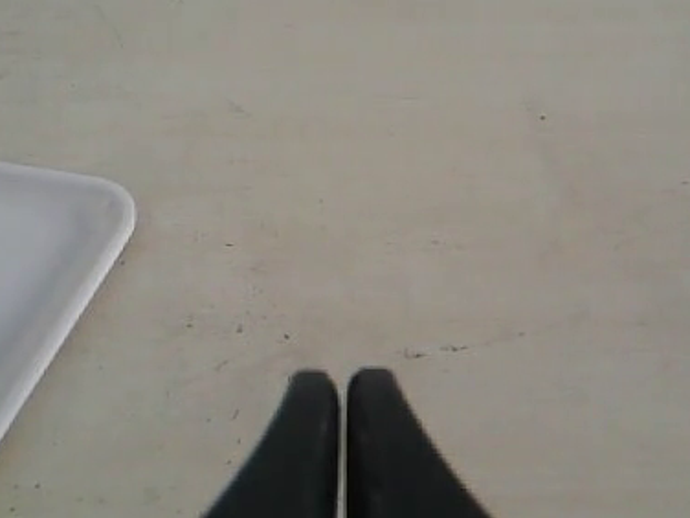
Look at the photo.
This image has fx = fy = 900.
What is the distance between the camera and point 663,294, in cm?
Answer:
37.5 cm
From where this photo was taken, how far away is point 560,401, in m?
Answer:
0.333 m
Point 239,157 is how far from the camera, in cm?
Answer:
44.6 cm
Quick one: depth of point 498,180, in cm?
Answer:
43.2 cm
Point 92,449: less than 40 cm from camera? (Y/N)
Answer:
Y
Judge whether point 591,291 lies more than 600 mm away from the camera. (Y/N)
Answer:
N
